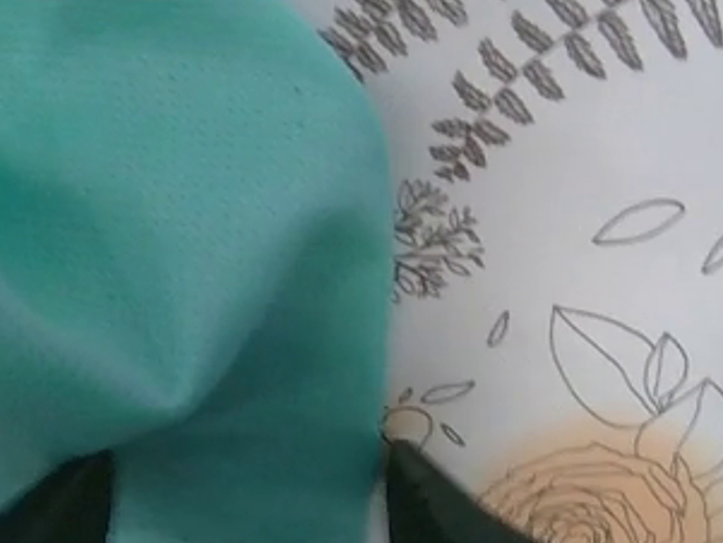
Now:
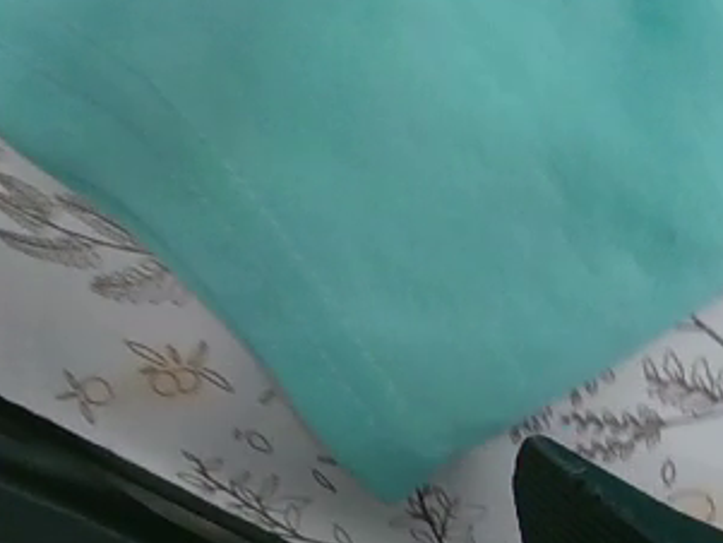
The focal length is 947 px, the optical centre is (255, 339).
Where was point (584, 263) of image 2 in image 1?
out of view
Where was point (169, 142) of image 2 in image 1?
out of view
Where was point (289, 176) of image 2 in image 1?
out of view
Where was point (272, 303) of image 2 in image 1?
out of view
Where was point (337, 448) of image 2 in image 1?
out of view
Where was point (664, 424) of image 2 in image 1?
out of view
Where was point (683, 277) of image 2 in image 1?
out of view
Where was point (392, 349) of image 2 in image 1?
out of view
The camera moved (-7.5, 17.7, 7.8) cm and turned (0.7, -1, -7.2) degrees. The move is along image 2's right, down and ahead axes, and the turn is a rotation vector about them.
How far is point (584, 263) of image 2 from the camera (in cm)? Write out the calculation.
Same point in image 1: out of view, so can't triangulate
Depth ≈ 15.0 cm
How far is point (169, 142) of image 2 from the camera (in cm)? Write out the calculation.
Same point in image 1: out of view, so can't triangulate
Depth ≈ 14.9 cm
